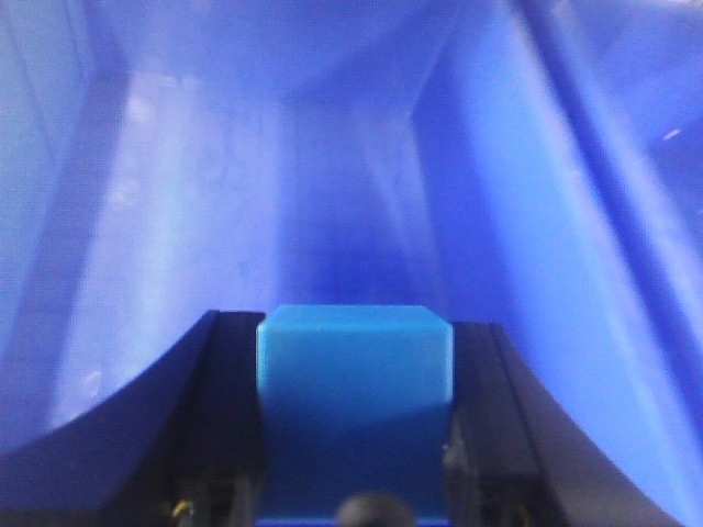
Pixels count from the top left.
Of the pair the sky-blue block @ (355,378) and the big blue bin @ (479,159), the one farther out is the big blue bin.
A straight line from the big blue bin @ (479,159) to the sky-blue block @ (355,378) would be 13.7 inches long.
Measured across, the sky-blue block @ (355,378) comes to 1.2 inches.
